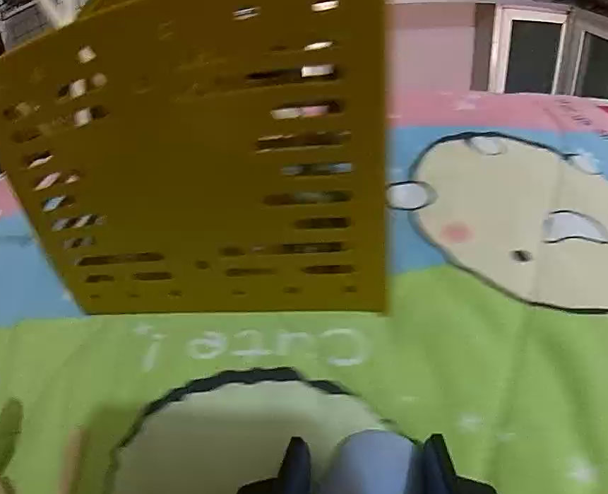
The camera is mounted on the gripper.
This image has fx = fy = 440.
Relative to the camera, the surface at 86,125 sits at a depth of 133 mm.
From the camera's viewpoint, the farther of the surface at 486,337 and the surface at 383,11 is the surface at 486,337.
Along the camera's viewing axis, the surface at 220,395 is 146 mm out.
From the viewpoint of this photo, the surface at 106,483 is 124 mm away.
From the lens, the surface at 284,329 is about 169 mm away.
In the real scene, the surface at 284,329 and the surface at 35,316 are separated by 139 mm, point to point.
